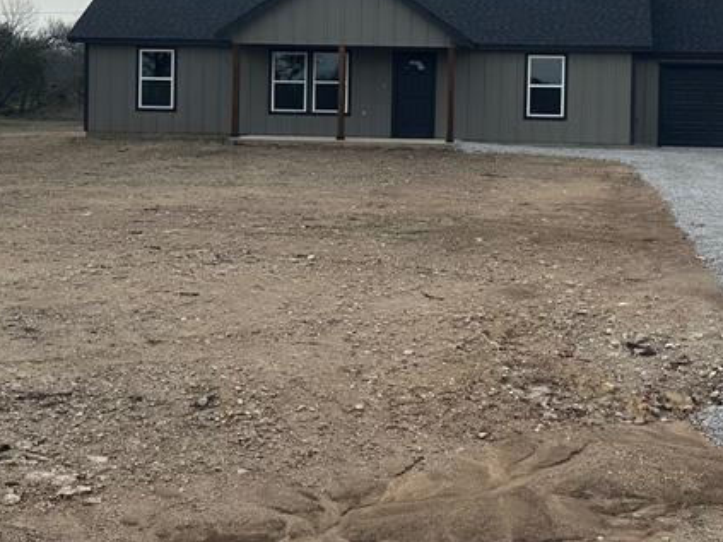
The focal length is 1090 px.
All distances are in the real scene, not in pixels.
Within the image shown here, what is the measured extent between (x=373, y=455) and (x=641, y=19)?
19.0m

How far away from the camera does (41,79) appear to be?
3531 centimetres

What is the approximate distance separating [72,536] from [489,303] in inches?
158

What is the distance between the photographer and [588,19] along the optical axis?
22420mm

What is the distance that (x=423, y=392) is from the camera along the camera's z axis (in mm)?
5924

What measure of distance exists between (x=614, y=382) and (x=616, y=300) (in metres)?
1.78

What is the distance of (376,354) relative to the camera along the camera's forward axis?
256 inches

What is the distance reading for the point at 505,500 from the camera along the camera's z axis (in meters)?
4.69

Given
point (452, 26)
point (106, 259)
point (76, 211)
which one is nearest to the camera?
point (106, 259)

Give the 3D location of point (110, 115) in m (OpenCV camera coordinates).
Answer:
(-5.52, -3.45, 24.10)

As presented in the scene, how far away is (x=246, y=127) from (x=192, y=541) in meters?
19.5

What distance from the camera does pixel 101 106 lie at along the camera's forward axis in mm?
24099

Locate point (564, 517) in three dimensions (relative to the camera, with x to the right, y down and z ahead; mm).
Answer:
(832, 985, 4551)

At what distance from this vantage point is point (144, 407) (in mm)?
5612

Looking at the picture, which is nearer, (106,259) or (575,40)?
(106,259)

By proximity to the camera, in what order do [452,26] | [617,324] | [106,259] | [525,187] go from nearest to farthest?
[617,324] < [106,259] < [525,187] < [452,26]

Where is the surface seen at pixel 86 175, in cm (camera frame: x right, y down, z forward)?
(-410, -146, 1651)

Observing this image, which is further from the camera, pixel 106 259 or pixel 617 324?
pixel 106 259

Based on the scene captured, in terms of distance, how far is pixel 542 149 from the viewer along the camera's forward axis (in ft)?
69.1

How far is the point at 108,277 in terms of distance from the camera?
336 inches

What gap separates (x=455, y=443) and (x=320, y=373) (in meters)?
1.11

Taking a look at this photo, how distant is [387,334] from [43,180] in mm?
10128
